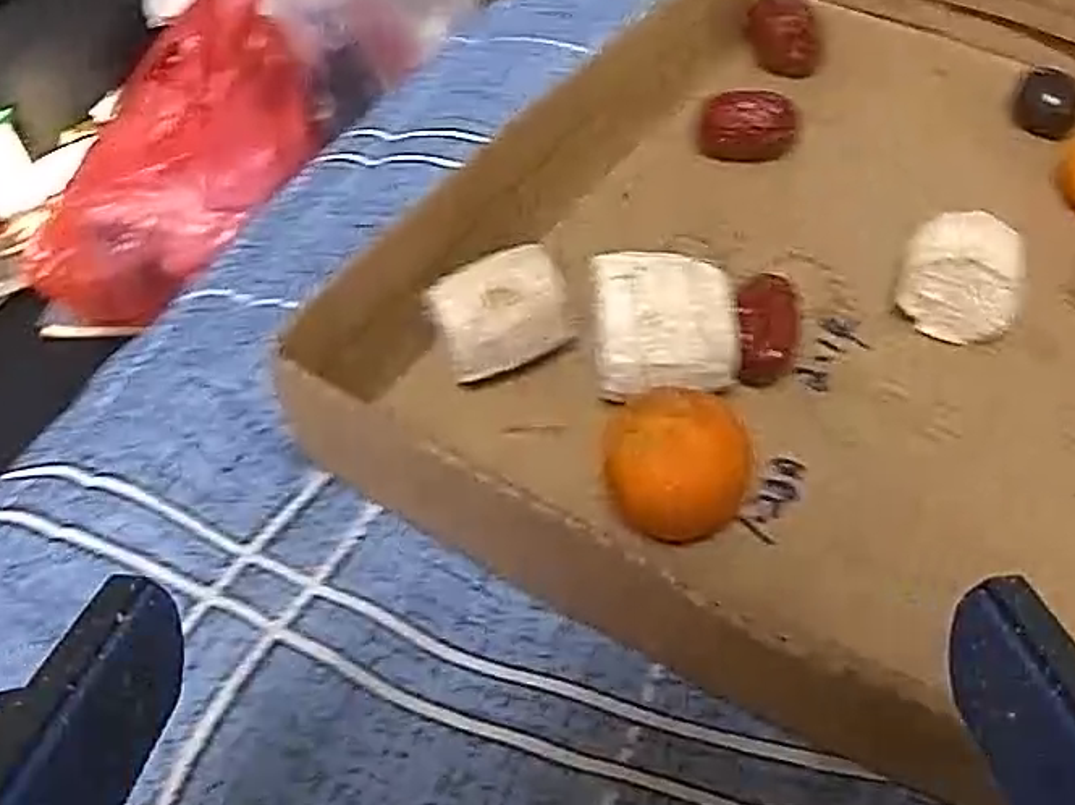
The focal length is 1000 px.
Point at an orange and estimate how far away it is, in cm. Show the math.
Pixel: (674, 456)
Edges: (678, 390), (678, 543)
Size in pixels = 543 − 390 = 153 px
Real size ≈ 3.1 cm
Distance = focal length × real size ÷ size in pixels = 1000 × 3.1 ÷ 153 = 20.3 cm
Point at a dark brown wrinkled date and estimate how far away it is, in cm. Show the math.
Pixel: (747, 120)
Edges: (699, 126), (799, 126)
Size in pixels = 799 − 699 = 100 px
Real size ≈ 3.2 cm
Distance = focal length × real size ÷ size in pixels = 1000 × 3.2 ÷ 100 = 32.0 cm
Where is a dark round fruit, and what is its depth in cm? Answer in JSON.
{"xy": [1053, 105], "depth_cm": 31.5}
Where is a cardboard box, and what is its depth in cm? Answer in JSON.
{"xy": [927, 471], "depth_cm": 21.9}
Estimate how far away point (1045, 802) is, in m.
0.077
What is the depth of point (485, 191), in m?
0.258
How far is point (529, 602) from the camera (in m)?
0.196
